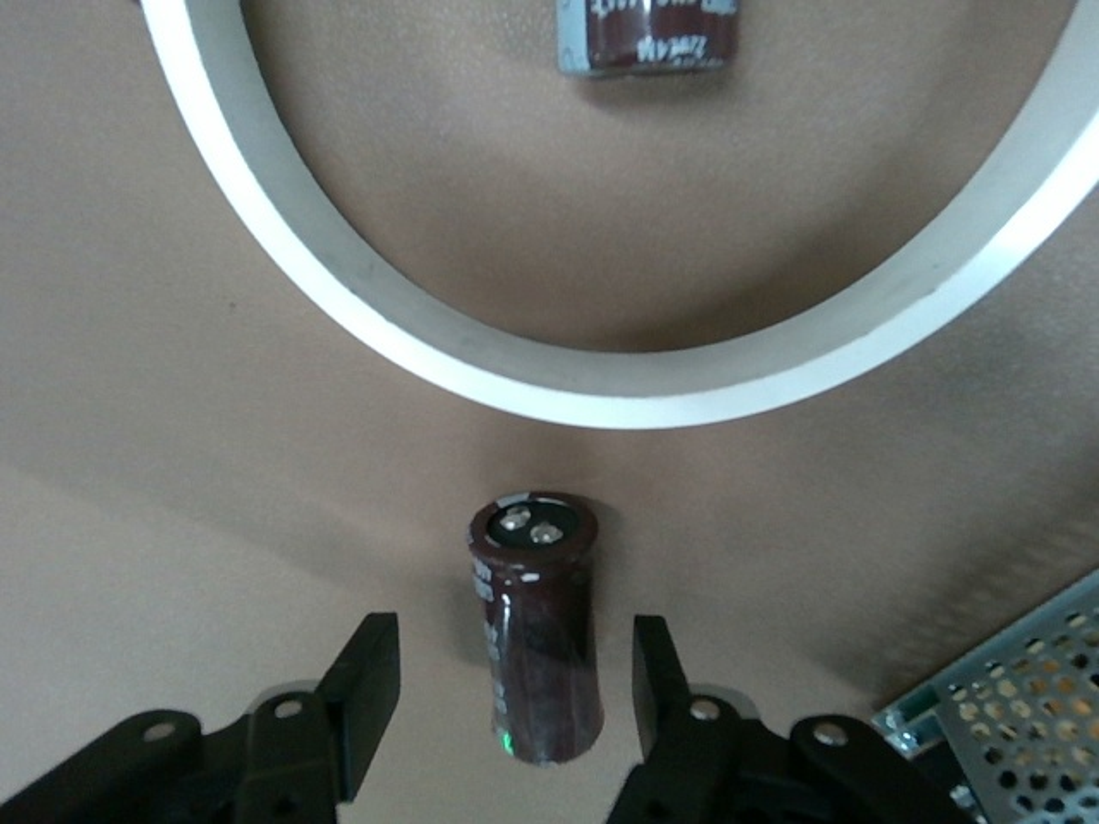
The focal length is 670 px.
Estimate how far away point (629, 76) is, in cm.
12.4
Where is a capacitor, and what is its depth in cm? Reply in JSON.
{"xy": [536, 627], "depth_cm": 14.4}
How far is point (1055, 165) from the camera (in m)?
0.10
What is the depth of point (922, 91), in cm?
12.0
